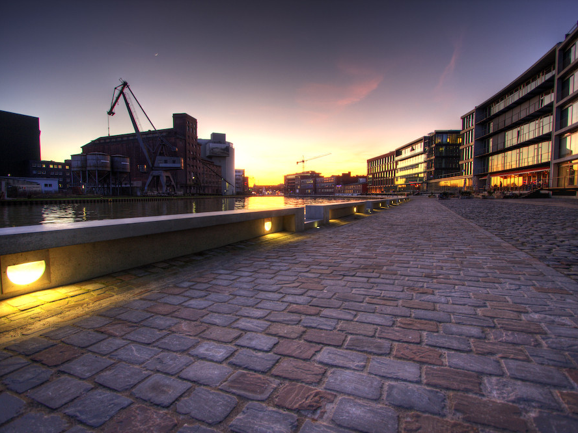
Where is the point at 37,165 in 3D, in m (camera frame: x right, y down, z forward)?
(-69.95, -14.28, 81.69)

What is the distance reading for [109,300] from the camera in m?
3.36

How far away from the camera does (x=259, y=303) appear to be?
124 inches

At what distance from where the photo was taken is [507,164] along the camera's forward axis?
39.5 meters

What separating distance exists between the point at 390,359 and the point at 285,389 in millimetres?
814

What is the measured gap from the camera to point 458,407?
1.52 m

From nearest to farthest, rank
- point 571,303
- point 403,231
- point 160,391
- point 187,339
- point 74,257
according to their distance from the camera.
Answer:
1. point 160,391
2. point 187,339
3. point 571,303
4. point 74,257
5. point 403,231

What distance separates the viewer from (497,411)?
4.85 ft

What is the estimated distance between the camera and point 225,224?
6399mm

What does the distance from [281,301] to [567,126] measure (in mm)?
38258

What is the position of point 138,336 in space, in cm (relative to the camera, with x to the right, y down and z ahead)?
(-130, 105, 250)

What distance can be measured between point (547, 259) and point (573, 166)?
3242 cm

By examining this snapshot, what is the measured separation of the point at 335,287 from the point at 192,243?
3.18 meters

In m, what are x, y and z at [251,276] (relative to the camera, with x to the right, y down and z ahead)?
(-0.54, 0.90, 4.19)

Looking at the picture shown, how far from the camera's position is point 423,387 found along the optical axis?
170 cm

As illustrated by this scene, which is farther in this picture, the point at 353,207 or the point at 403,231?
the point at 353,207

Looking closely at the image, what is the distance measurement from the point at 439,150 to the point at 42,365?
3310 inches

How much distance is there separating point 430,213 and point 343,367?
52.9 feet

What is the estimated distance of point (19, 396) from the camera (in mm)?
1783

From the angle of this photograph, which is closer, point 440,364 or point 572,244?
point 440,364

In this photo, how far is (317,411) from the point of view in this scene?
1551 mm

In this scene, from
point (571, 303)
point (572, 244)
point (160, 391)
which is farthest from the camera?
point (572, 244)

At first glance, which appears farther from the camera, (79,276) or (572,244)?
(572,244)
